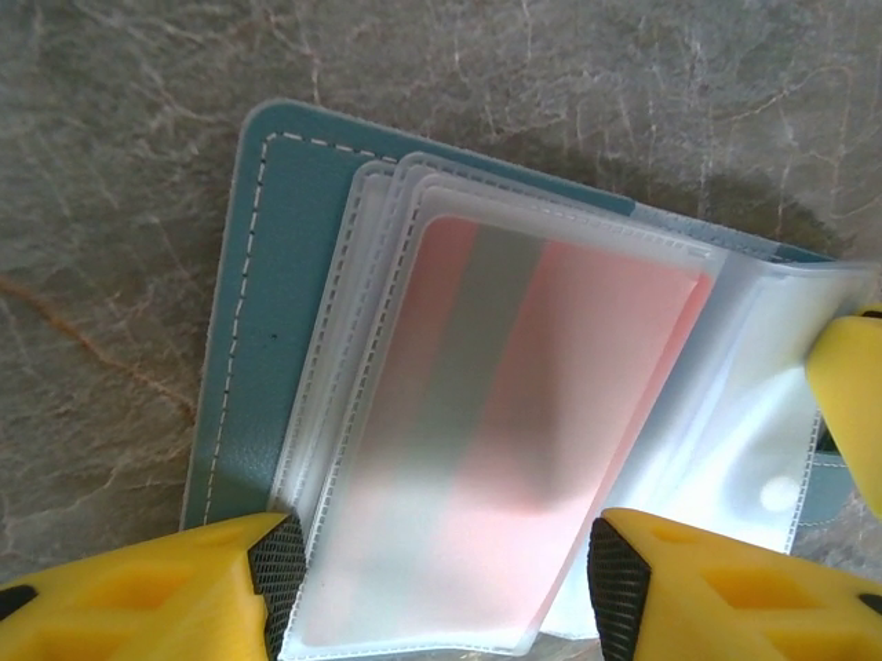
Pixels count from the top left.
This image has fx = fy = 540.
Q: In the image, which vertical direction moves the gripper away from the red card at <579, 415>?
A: Down.
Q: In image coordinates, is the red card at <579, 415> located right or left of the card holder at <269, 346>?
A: Right.
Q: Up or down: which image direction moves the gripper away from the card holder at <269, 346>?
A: Down.
